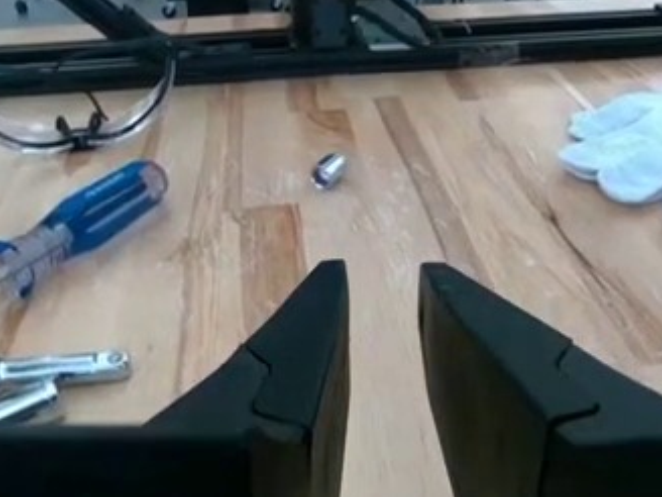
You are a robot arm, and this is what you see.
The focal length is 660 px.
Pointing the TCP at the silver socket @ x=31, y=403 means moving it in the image down.
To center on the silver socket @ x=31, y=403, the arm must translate left.
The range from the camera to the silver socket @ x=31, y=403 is 24.7 cm.
